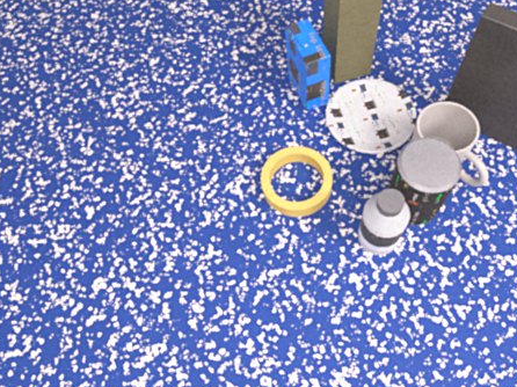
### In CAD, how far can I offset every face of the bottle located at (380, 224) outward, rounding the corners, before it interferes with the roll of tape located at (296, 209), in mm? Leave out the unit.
58

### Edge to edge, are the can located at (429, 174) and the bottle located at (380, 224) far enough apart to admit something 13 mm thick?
no

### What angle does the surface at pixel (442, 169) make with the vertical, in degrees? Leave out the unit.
90

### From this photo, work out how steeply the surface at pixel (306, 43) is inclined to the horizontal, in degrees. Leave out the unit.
0

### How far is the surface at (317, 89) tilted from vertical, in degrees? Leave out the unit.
0

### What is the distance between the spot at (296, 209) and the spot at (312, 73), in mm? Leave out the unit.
190

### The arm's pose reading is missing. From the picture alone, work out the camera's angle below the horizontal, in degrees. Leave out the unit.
64

